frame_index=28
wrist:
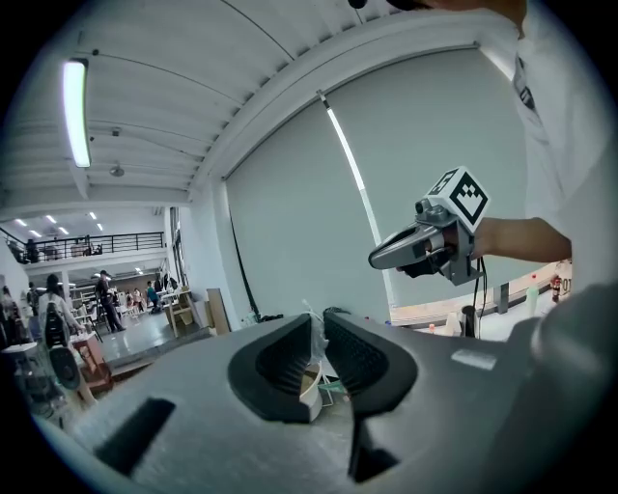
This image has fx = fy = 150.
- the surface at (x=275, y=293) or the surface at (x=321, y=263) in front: surface at (x=321, y=263)
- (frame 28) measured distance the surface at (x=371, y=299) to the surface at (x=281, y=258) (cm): 92
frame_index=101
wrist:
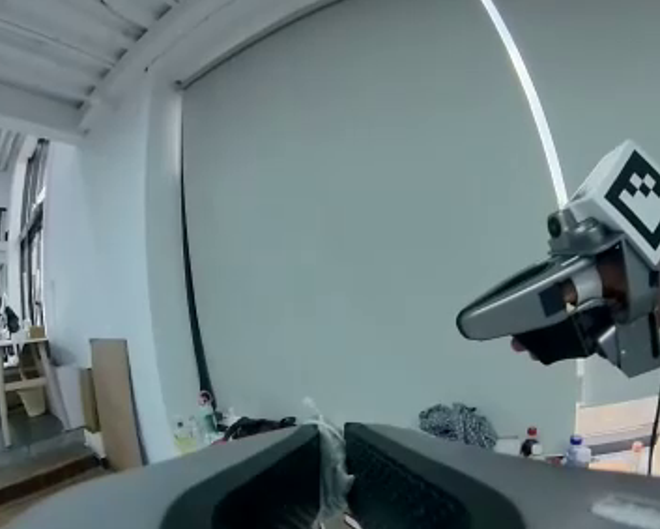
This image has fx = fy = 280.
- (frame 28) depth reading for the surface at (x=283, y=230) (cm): 141
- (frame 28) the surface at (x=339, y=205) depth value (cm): 108
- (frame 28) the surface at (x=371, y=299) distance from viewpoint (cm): 101
